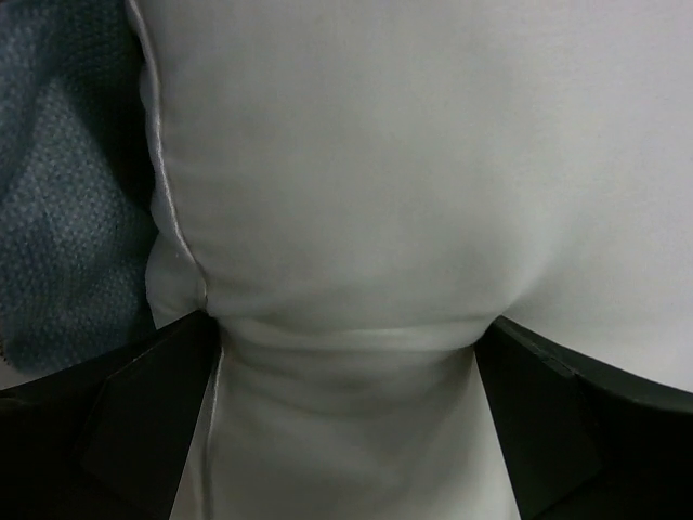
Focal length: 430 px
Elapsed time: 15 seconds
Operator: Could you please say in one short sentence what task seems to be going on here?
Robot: A gripper seems to be grasping a soft fabric item.
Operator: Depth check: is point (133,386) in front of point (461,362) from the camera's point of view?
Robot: yes
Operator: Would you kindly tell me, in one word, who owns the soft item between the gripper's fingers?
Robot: Unknown
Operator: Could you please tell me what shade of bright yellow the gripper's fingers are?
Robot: They are black, not yellow.
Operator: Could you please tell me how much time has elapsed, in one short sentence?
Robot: The elapsed time is 15 seconds.
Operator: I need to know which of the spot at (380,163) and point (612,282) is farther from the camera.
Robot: point (612,282)
